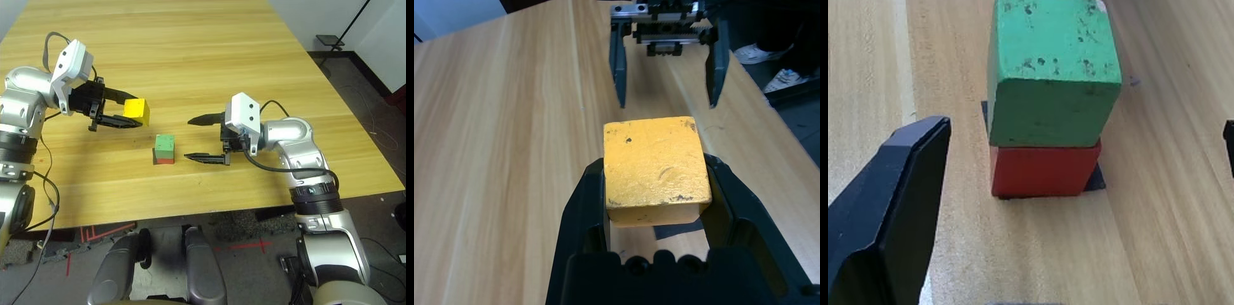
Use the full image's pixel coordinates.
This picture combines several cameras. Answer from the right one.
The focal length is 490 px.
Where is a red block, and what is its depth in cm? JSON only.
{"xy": [1043, 169], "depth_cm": 19.6}
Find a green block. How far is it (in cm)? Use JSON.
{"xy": [1050, 68], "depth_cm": 15.3}
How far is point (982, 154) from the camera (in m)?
0.223
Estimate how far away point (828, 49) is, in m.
0.244
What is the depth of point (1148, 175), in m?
0.232
